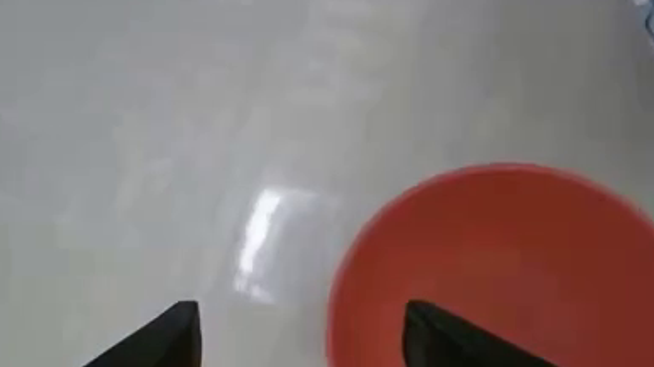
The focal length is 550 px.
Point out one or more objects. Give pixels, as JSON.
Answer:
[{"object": "bowl", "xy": [517, 330]}]

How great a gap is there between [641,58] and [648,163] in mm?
59

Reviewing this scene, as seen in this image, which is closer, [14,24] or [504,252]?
[504,252]

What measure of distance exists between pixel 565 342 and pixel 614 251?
2.14 inches

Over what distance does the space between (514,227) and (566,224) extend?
26mm

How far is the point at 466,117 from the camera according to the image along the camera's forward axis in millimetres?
335

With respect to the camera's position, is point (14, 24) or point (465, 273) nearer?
point (465, 273)

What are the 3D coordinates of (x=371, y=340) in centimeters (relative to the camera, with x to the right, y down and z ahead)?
(2.2, 7.9, 27.5)

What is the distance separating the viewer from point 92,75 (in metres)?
0.360

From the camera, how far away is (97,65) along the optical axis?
1.186ft

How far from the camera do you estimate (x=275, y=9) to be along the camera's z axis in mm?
358

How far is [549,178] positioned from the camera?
0.843ft

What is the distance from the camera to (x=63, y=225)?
0.338 m

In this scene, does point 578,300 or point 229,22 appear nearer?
point 578,300

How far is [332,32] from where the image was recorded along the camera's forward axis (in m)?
0.352

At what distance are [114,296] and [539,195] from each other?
0.811 ft

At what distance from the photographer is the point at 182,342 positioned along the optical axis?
0.083 meters

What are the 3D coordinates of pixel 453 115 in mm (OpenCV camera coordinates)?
(71, -38, 336)
